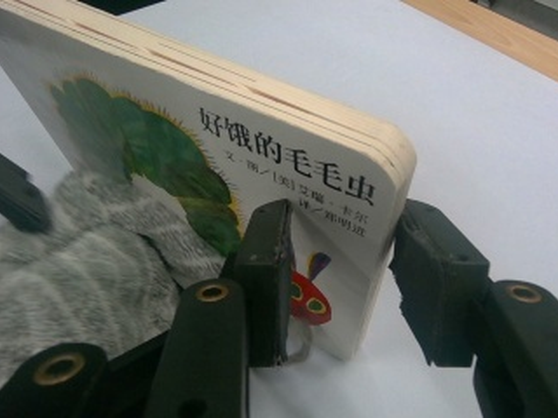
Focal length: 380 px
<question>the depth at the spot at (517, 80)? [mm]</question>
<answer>285</answer>
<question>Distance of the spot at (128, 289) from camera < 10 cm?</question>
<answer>No</answer>
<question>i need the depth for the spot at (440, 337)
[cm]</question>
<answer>7.5</answer>
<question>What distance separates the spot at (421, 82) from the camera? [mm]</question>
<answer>293</answer>
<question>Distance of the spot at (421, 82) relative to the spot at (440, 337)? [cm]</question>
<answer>26.5</answer>
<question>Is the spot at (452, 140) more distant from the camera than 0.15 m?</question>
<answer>Yes</answer>
